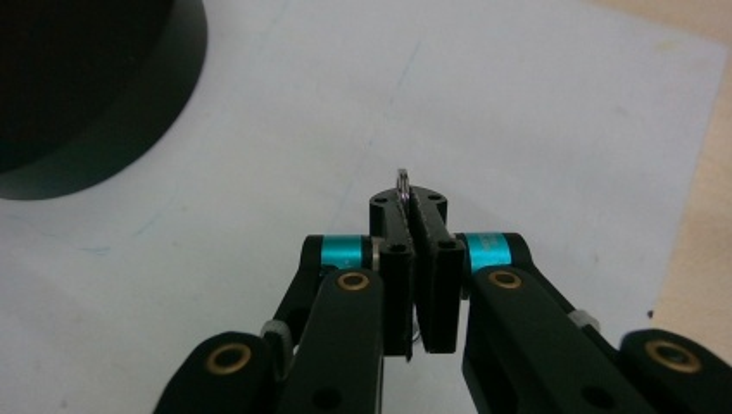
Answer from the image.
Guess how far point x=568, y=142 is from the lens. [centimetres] roughly 16 centimetres
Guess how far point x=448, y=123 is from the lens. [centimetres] roughly 16 centimetres
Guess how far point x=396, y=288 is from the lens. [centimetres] roughly 8 centimetres
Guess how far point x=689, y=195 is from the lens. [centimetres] roughly 15 centimetres
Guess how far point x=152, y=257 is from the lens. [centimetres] roughly 16 centimetres
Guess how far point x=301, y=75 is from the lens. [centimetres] roughly 18 centimetres
